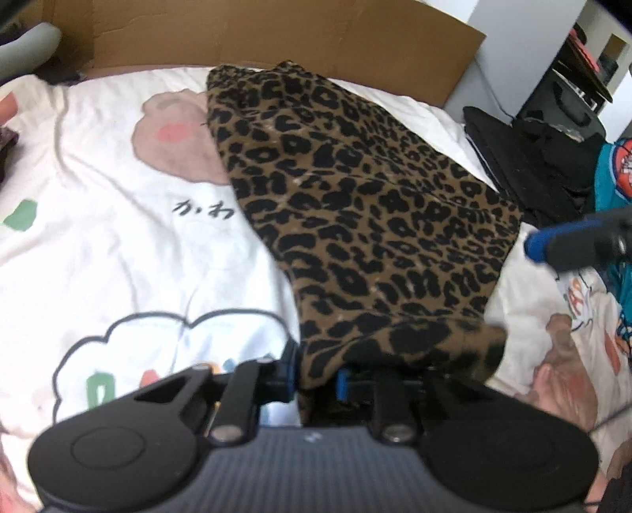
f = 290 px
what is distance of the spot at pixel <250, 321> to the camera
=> 165 millimeters.
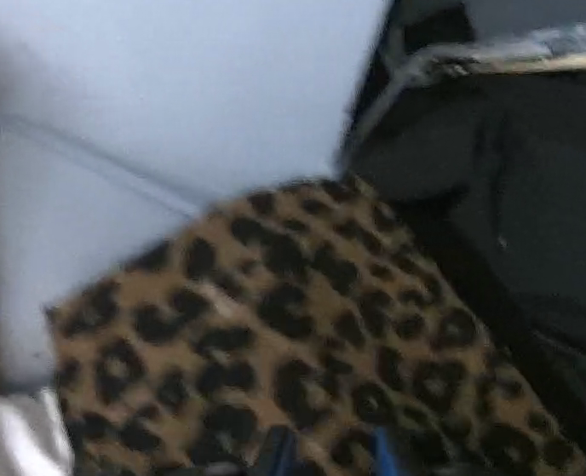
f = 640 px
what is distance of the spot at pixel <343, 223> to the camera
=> 264 millimeters.
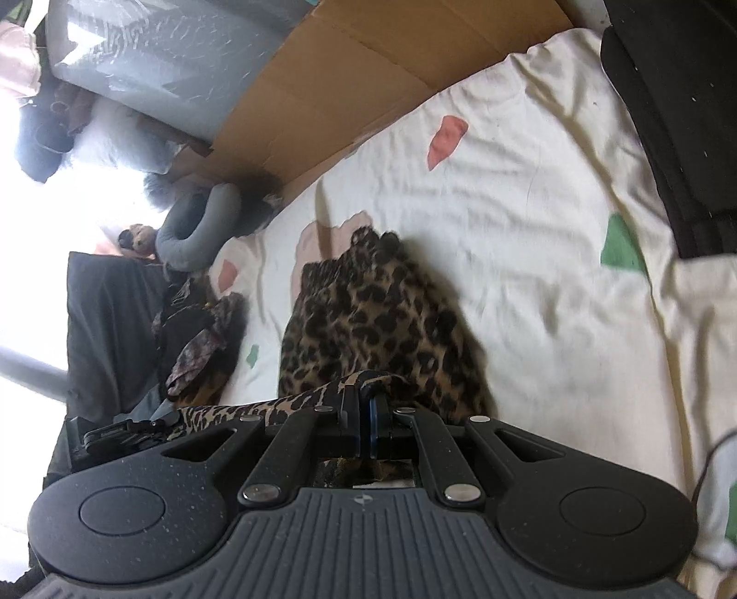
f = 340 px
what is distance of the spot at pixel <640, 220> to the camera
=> 157 millimeters.
